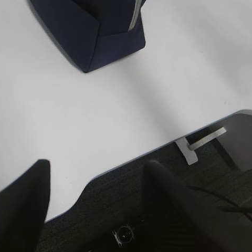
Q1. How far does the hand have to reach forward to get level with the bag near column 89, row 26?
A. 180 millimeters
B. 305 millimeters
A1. B.

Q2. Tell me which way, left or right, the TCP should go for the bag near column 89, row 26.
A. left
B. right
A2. A.

